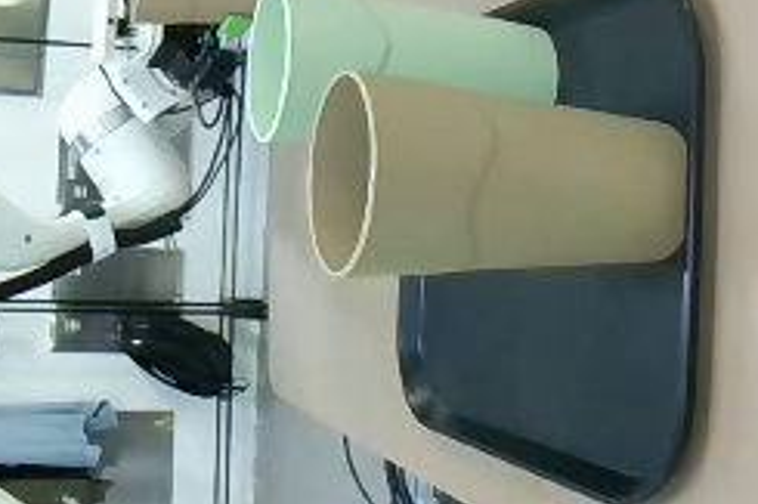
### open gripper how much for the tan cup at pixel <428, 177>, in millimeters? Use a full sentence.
The estimated width of the tan cup at pixel <428, 177> is 69 millimeters.

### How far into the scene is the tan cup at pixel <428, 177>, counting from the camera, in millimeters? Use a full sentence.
The distance from the camera to the tan cup at pixel <428, 177> is 431 millimeters.

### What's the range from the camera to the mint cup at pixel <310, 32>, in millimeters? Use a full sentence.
The range from the camera to the mint cup at pixel <310, 32> is 544 millimeters.

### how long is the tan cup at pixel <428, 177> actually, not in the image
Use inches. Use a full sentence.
A ruler laid along the tan cup at pixel <428, 177> would read about 7 inches.

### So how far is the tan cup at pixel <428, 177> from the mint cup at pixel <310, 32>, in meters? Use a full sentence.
The real-world distance between the tan cup at pixel <428, 177> and the mint cup at pixel <310, 32> is approximately 0.15 meters.

